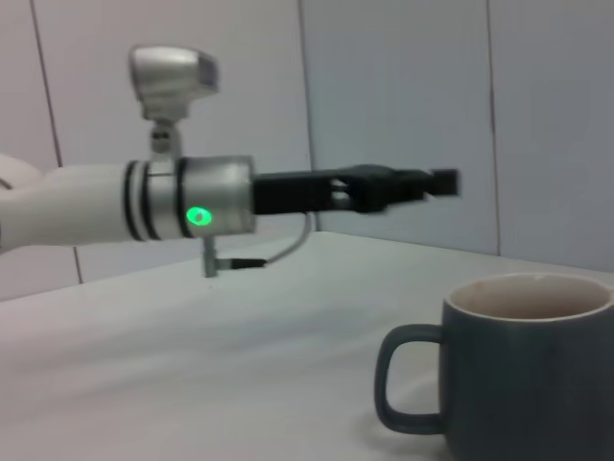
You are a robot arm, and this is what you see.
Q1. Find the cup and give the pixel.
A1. [518, 365]

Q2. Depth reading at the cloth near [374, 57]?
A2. I'd need a view that shows the cloth, and this one doesn't.

